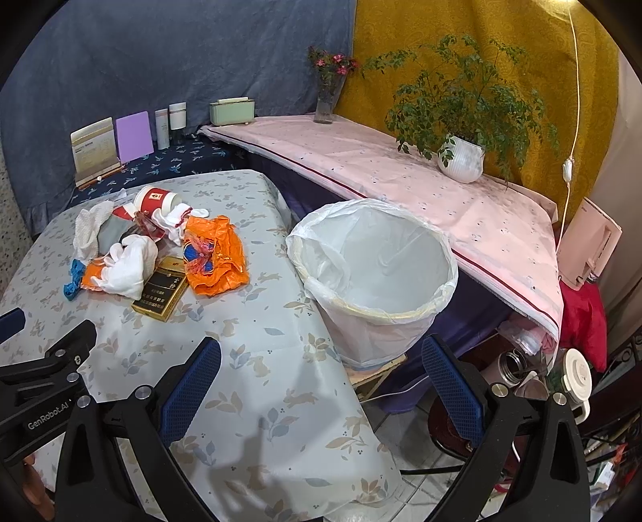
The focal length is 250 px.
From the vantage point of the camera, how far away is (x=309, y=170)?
545 millimetres

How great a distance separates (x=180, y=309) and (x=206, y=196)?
0.947ft

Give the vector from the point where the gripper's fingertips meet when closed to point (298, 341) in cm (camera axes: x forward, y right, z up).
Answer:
(11.4, -2.6, -3.5)

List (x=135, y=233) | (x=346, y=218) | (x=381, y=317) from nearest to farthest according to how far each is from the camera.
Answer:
(x=381, y=317) → (x=135, y=233) → (x=346, y=218)

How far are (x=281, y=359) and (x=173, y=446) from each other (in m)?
0.137

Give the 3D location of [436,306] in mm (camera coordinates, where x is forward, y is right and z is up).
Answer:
(276, 137, -44)

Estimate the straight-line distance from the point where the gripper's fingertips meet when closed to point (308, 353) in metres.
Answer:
0.116

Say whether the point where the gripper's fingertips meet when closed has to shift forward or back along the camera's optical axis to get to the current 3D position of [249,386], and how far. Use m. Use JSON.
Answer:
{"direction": "forward", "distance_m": 0.073}

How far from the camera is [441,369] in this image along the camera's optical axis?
87 mm

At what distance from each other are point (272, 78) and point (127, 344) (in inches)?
50.34

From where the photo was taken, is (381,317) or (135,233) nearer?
(381,317)

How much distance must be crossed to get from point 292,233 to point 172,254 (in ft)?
0.596

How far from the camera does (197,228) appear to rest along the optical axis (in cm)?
33.2

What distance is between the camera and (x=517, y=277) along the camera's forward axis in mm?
317

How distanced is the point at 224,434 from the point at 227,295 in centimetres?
16.0

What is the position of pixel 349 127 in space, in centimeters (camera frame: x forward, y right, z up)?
(106.1, 13.0, 69.0)

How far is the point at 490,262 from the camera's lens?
1.120 feet

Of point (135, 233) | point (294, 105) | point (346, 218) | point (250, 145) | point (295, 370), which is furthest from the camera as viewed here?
point (294, 105)

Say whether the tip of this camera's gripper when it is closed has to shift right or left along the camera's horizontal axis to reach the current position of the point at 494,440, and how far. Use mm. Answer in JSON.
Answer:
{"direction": "right", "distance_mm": 45}

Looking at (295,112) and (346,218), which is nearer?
(346,218)

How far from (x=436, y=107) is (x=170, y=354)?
86.8 cm

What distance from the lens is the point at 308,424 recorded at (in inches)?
7.22

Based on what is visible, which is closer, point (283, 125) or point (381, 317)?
point (381, 317)

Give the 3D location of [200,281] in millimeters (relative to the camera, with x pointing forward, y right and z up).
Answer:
(258, -139, -13)

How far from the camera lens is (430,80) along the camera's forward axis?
2.120 feet

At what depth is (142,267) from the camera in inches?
9.08

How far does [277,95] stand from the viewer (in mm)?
1045
